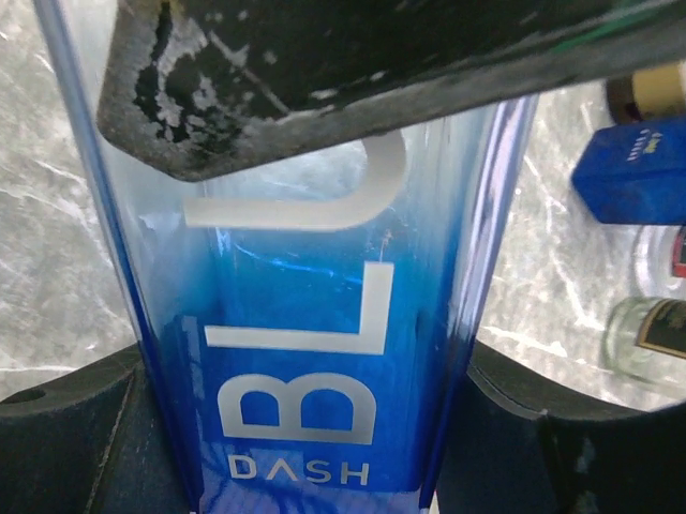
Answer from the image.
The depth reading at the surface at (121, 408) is 3 inches.
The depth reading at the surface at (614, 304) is 16 inches.
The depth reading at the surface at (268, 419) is 3 inches.
